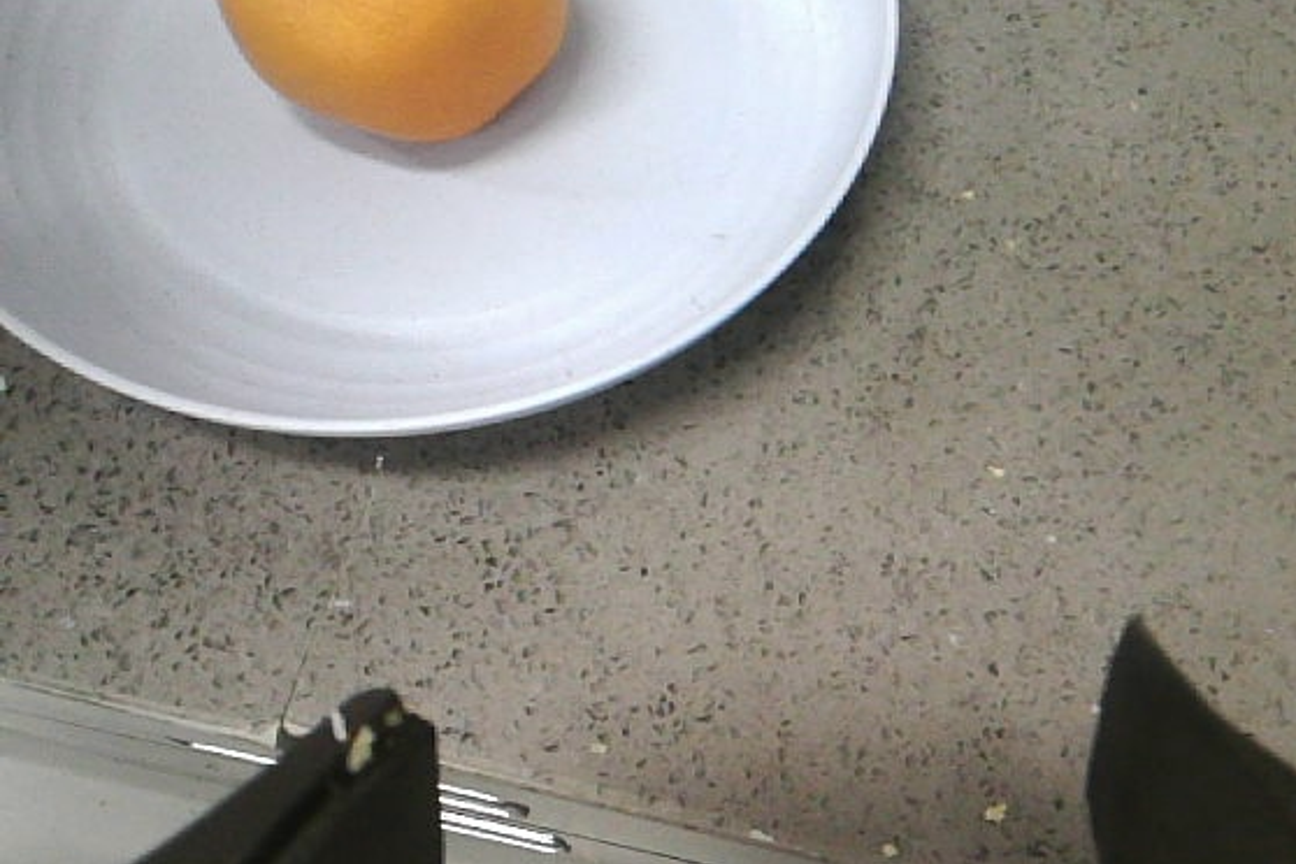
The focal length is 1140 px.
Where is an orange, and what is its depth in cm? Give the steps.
Pixel: (405, 31)
Edge pixels: (233, 31), (563, 31)
Apparent size = 563 - 233 = 330 px
Real size ~ 6.9 cm
Distance = focal length * real size / apparent size = 1140 * 6.9 / 330 = 23.8 cm
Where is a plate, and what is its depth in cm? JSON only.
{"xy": [240, 258], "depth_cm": 26.5}
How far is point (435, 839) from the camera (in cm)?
11.6
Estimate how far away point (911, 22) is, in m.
0.31
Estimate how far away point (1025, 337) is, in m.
0.27
